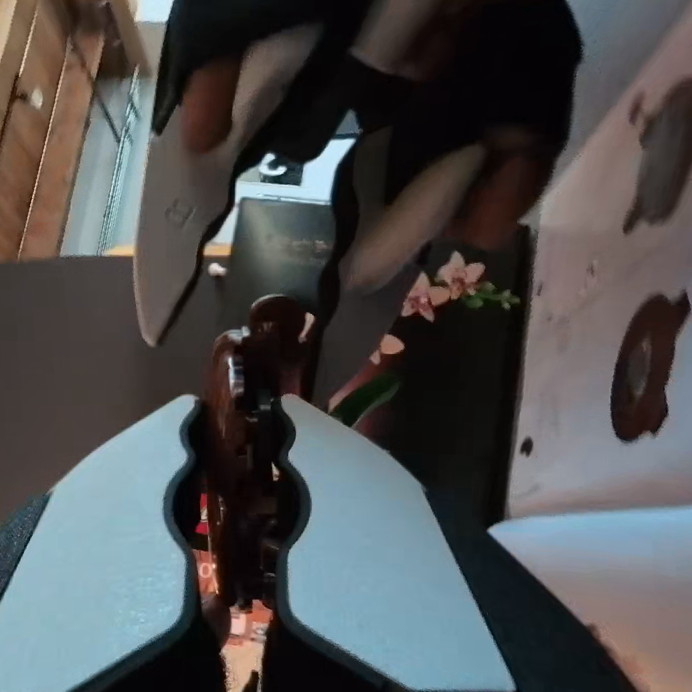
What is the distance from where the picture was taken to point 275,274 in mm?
364

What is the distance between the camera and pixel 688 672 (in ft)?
0.54

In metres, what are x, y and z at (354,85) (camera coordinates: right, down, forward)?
(-0.001, -0.072, 0.176)

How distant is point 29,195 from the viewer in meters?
4.55

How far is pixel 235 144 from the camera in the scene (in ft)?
0.49

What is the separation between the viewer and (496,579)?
7.9 centimetres

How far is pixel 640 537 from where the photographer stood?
19.9 centimetres

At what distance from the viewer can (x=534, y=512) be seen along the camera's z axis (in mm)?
289

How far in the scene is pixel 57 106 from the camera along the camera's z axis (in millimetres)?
4846

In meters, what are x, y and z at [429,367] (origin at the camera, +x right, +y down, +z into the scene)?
(0.046, 0.018, 0.354)

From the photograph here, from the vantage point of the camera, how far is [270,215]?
378 mm
